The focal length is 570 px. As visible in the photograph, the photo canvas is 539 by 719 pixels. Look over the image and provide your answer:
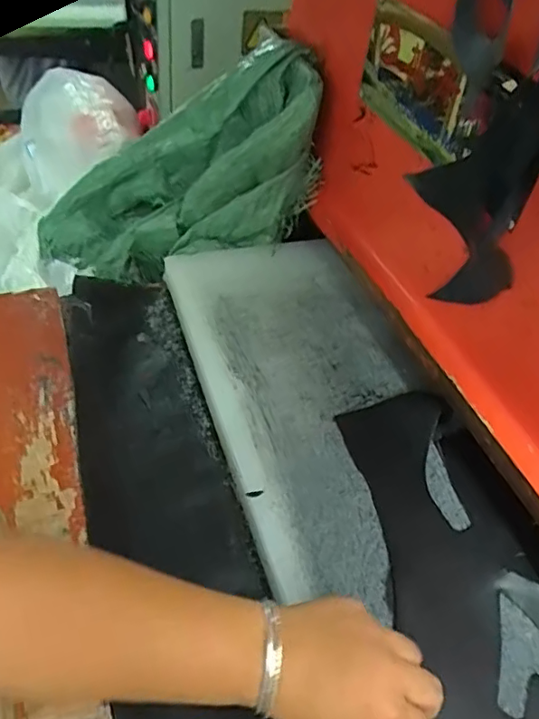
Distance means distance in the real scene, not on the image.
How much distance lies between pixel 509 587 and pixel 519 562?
0.025m

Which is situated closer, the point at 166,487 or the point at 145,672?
the point at 145,672

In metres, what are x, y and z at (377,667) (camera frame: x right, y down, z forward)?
(0.064, 0.183, 0.335)

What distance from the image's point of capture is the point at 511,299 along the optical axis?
0.481 meters

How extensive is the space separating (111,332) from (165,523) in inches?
9.26

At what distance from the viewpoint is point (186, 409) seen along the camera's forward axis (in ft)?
1.959

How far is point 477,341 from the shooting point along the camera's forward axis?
517mm

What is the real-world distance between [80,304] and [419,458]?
393 mm

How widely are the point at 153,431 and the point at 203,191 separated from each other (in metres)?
0.308

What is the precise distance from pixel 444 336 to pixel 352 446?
140 mm

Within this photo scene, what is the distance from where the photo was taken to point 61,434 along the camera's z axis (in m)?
0.532

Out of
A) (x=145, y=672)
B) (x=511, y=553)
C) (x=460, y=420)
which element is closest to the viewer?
(x=145, y=672)

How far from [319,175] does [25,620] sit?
608mm

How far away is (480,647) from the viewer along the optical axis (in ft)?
1.418

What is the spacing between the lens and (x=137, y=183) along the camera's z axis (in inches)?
29.19

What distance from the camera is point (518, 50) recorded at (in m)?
0.410

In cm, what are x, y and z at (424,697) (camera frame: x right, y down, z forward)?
(9.5, 20.7, 34.6)

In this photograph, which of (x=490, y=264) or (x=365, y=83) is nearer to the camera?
(x=490, y=264)

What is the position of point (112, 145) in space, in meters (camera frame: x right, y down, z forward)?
(-0.295, -0.404, 1.067)

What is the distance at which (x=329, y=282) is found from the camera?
709 mm

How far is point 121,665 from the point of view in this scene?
12.35 inches

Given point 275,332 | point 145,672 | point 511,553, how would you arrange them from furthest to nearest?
point 275,332 → point 511,553 → point 145,672

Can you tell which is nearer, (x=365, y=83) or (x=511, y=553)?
(x=511, y=553)
